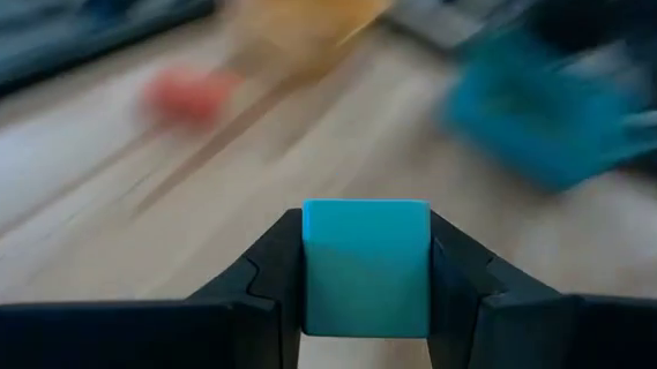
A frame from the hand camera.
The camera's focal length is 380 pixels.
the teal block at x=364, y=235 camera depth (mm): 84
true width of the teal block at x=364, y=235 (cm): 2.7
